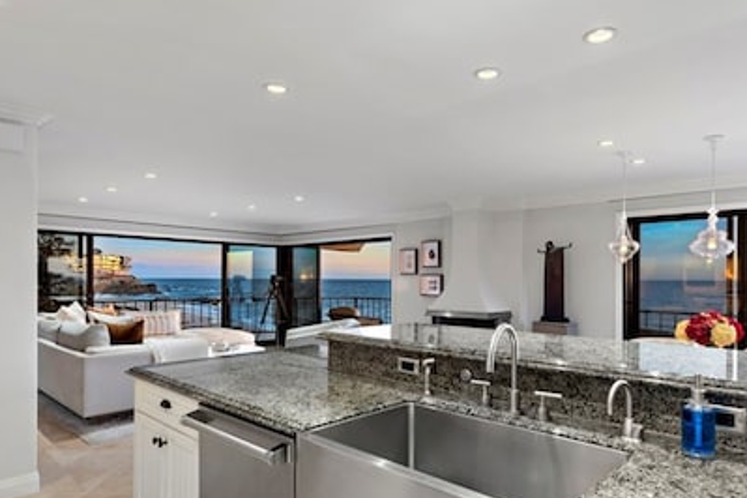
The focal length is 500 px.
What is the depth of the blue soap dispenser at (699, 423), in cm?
128.0
